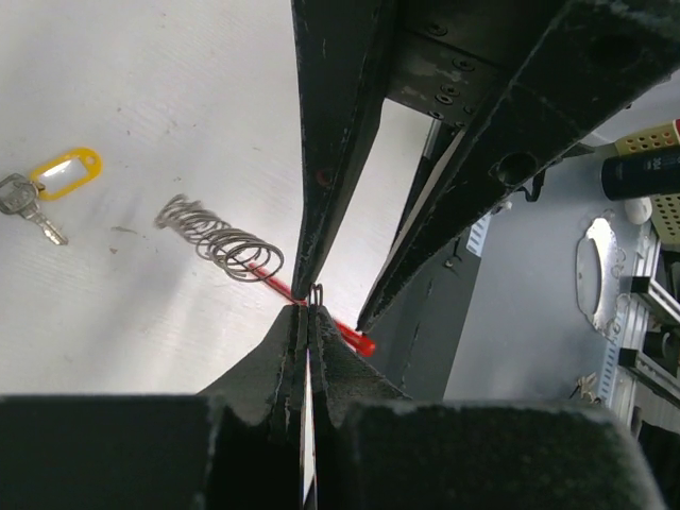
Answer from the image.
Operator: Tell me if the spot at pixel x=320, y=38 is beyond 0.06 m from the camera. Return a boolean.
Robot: true
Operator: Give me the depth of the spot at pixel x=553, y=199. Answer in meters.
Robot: The depth is 0.660 m.
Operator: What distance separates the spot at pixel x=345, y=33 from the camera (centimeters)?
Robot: About 9.7 cm from the camera.
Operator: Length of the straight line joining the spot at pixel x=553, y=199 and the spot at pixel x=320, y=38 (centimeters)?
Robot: Just about 63.6 cm.
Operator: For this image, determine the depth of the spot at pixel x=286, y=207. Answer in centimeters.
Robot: 39.9 cm, roughly.
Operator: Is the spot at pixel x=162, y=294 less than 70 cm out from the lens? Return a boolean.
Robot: true
